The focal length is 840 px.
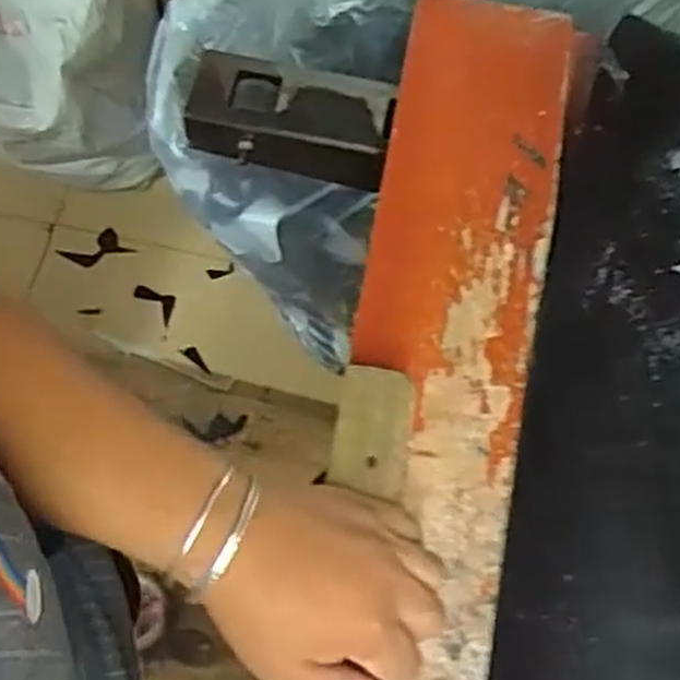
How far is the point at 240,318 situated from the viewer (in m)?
1.60

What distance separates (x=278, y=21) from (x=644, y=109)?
310mm

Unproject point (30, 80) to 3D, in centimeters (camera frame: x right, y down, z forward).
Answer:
(-50.5, -42.3, 132.8)

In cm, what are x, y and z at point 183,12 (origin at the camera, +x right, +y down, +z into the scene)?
(-15.0, -31.5, 78.9)

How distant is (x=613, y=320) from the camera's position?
537 millimetres

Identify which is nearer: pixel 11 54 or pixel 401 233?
pixel 401 233

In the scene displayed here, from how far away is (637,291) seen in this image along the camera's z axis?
0.55 meters

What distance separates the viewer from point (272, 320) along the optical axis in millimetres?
1589

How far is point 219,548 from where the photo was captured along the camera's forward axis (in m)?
0.37

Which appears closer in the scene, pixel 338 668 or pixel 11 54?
pixel 338 668

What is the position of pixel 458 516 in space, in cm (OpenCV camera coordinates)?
(6.6, 9.8, 47.7)

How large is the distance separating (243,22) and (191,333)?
3.005 feet

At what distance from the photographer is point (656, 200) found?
57.1 centimetres

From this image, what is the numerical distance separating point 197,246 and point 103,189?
0.23 meters

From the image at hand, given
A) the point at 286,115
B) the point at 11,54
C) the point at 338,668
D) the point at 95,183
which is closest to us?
the point at 338,668

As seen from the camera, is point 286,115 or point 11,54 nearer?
point 286,115

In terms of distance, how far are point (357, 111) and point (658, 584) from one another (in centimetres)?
36.6

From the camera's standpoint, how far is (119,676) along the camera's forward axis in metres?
0.60

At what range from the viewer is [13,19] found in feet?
4.24

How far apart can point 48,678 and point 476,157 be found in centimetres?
41.2

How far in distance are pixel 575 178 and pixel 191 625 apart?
97.0cm

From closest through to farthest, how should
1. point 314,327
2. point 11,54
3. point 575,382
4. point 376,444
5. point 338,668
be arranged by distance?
point 338,668, point 376,444, point 575,382, point 314,327, point 11,54

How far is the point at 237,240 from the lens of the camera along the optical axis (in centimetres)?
92.0
